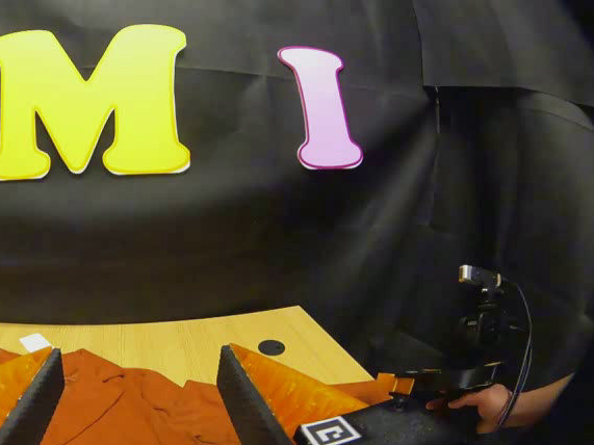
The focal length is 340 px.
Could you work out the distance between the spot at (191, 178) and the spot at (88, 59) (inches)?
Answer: 11.9 inches.
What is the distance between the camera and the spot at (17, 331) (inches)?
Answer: 17.6 inches.
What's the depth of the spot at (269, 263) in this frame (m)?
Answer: 0.699 meters.
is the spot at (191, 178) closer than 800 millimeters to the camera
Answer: Yes.
